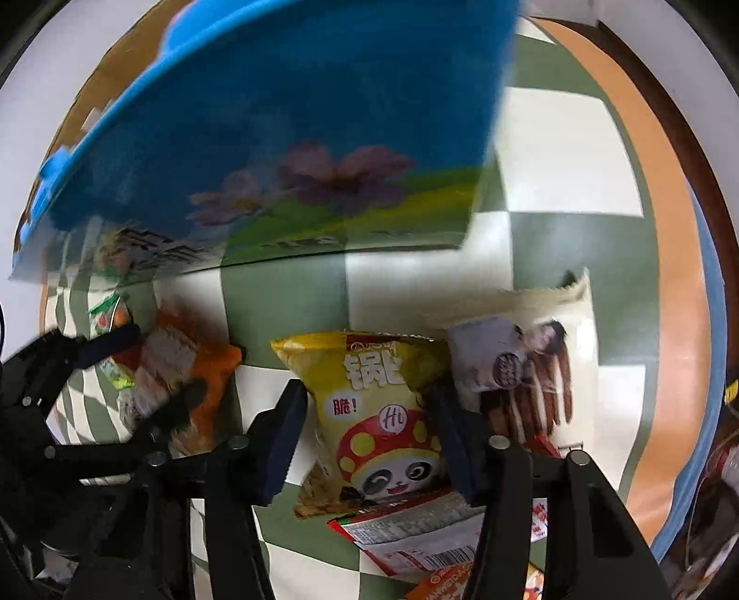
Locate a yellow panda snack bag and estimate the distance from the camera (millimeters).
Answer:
(374,416), 93 millimeters

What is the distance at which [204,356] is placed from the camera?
129 millimetres

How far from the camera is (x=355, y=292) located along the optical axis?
0.431 ft

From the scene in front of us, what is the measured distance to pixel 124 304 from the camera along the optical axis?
18.4 centimetres

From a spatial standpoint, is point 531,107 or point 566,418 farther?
point 531,107

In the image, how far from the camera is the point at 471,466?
0.208 feet

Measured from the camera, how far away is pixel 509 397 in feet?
0.295

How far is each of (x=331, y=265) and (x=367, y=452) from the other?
84 mm

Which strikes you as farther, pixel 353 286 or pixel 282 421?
pixel 353 286

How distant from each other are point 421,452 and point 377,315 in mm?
62

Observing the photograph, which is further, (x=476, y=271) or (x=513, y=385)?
(x=476, y=271)

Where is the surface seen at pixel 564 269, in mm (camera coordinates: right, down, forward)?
(86, -14, 105)

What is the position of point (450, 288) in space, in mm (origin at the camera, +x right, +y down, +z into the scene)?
(35, -5, 120)

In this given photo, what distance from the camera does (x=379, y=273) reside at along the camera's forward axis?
12.8 centimetres

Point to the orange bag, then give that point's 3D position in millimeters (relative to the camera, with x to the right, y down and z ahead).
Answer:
(217, 370), at (-77, 35, 129)

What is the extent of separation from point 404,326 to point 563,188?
101 mm

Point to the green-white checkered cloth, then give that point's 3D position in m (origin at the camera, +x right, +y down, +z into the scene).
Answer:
[570,150], at (0.098, -0.075, 0.101)

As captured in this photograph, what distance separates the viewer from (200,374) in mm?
124

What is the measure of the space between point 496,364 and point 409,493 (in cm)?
5.6

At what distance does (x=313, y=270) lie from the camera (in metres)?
0.136
